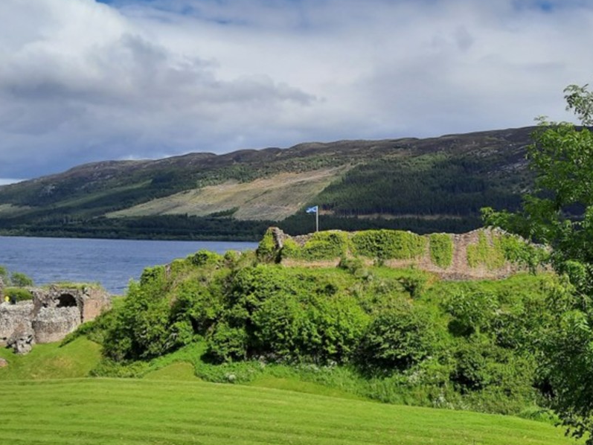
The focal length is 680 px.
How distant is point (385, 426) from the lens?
23.9 metres

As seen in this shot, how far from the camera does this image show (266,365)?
119 ft

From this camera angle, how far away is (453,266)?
4041 centimetres

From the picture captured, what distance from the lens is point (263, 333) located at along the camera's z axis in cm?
3696

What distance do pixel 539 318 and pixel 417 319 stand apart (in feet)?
65.5

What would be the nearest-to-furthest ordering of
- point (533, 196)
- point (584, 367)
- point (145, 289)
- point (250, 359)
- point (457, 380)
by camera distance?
point (584, 367)
point (533, 196)
point (457, 380)
point (250, 359)
point (145, 289)

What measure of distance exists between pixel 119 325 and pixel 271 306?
1085cm

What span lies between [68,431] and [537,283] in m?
23.9

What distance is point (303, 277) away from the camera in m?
39.4

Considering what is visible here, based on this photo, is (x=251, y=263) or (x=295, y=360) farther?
(x=251, y=263)

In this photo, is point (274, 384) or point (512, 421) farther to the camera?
point (274, 384)

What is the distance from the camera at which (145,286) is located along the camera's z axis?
46021mm

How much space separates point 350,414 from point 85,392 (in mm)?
11412

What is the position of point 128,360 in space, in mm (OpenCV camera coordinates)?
(-9946, 8171, 40450)

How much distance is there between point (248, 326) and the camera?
37968mm

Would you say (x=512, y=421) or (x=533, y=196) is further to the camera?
(x=512, y=421)

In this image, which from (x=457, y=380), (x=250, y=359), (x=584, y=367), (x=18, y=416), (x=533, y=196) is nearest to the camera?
(x=584, y=367)

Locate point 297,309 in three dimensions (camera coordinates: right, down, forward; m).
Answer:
(0.08, 4.76, 37.13)

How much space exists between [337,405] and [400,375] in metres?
6.03

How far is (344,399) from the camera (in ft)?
96.6

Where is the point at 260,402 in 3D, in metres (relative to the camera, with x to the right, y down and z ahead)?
(-1.41, 7.14, 27.00)

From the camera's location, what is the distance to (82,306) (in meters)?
56.9

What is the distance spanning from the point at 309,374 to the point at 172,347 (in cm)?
943
